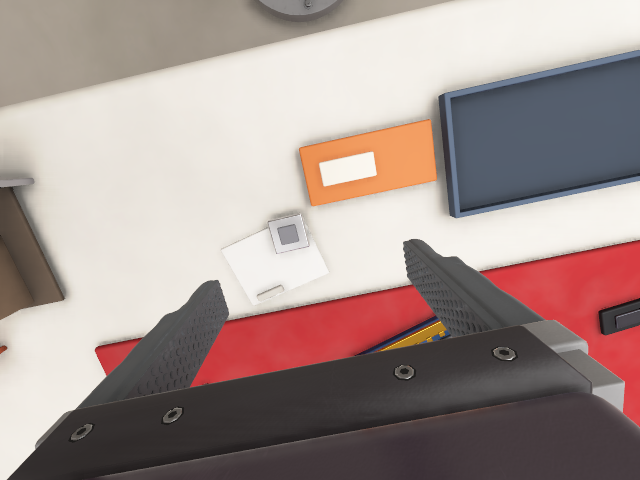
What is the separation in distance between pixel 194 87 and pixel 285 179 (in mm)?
111

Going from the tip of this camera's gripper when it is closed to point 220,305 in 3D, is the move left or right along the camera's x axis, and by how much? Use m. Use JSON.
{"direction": "left", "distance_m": 0.054}

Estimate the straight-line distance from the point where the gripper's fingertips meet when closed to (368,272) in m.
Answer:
0.145

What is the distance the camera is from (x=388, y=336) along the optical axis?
33.0 cm

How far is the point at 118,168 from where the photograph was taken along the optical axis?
28.7cm

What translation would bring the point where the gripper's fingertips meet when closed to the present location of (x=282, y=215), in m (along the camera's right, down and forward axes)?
(-0.033, -0.047, 0.117)

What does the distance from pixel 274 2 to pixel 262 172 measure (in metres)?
0.814

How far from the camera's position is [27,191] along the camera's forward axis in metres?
0.292

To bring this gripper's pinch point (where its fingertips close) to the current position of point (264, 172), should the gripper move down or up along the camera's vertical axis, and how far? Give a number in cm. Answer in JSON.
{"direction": "up", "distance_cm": 8.7}

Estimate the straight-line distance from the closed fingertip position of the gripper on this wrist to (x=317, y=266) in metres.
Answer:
0.129

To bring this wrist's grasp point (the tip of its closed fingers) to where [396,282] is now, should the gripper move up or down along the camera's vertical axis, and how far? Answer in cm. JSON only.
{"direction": "down", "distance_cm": 2.1}

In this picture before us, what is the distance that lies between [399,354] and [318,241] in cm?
24.2

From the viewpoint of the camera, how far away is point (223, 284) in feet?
1.051

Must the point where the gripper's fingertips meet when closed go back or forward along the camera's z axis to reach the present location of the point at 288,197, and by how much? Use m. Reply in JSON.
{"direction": "forward", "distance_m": 0.113}

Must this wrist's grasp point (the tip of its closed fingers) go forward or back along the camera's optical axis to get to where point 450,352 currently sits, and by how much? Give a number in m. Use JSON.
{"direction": "back", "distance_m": 0.118}

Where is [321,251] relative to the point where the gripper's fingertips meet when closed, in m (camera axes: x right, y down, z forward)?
(0.005, -0.012, 0.128)

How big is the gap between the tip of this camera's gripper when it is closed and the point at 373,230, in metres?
0.139

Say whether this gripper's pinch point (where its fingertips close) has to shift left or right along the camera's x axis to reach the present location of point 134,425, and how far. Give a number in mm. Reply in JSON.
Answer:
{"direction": "left", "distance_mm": 36}

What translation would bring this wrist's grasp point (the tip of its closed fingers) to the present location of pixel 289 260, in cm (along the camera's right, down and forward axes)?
(-2.7, -0.2, 12.7)

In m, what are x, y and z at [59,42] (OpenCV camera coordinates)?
(-0.770, -0.584, 0.904)
